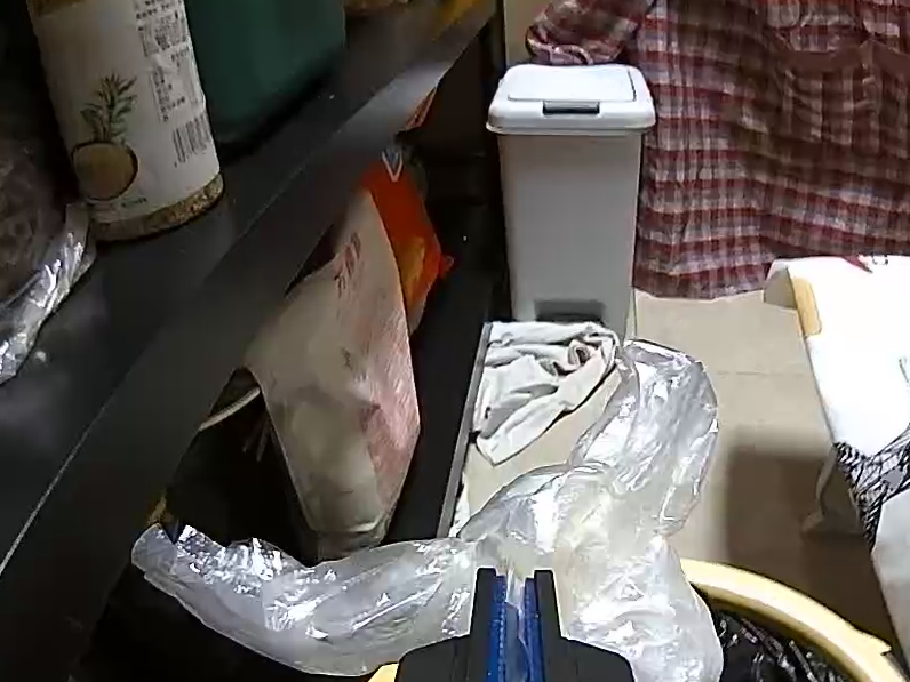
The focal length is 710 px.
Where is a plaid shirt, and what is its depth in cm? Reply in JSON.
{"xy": [887, 38], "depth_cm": 76.9}
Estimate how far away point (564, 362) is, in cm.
92.1
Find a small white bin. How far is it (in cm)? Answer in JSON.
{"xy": [569, 126], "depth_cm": 74.7}
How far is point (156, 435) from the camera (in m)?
0.199
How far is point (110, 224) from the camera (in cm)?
24.6
